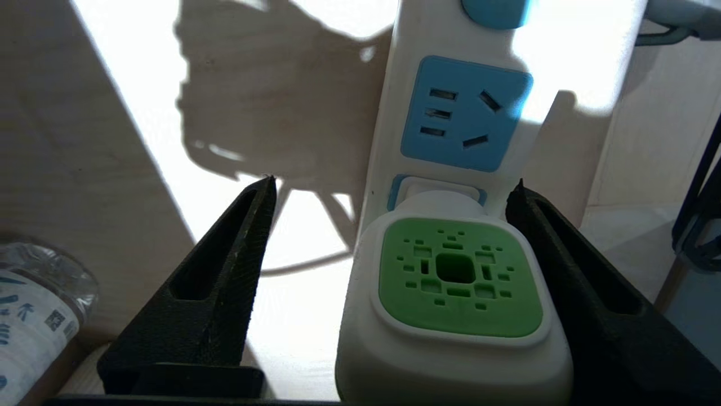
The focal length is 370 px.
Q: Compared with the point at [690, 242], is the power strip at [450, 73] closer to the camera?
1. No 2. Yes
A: 2
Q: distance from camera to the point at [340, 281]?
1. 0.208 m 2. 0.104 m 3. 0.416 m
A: 1
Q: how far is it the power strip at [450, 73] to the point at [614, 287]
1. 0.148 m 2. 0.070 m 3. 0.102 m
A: 2
